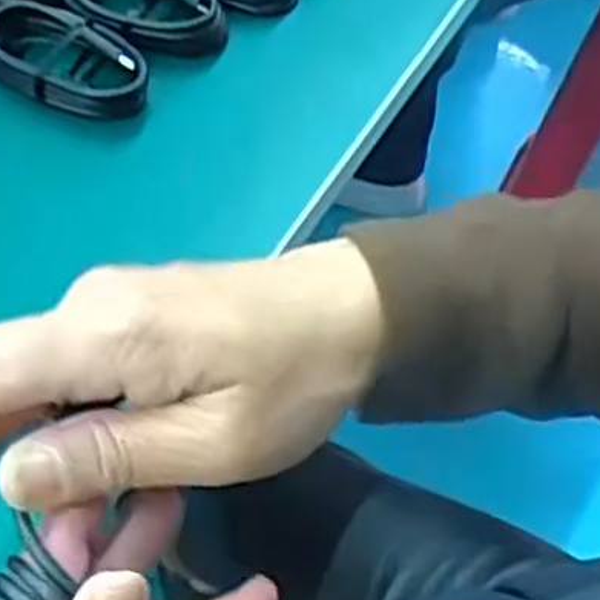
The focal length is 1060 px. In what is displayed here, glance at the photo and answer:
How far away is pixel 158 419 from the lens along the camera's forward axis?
260mm

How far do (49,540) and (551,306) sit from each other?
0.493 ft

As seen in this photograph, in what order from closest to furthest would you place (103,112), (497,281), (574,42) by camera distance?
(497,281), (103,112), (574,42)

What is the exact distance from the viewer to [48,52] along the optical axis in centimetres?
45.9

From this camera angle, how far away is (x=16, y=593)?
0.24 metres

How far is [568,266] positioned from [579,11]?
74.4cm

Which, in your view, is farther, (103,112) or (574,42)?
(574,42)

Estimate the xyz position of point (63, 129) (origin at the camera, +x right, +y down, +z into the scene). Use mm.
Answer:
(-104, -74, 475)

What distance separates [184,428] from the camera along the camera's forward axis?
0.26 metres

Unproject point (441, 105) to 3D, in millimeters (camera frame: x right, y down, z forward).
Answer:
(153, -210, 1173)

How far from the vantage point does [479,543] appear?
559 millimetres

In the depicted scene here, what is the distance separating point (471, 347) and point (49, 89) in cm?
23.0

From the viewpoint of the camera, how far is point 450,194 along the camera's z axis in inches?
50.00

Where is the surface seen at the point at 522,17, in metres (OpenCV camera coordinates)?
(0.210, -0.264, 1.026)

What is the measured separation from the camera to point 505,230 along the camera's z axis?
0.979 feet

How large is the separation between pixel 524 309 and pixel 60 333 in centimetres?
12.8

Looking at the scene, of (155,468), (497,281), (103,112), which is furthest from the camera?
(103,112)

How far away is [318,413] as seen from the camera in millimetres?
272

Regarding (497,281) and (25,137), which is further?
(25,137)

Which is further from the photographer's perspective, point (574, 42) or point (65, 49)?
point (574, 42)

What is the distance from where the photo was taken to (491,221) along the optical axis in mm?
303

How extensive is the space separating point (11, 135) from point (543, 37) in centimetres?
69.4

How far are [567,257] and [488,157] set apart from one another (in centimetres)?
93.4
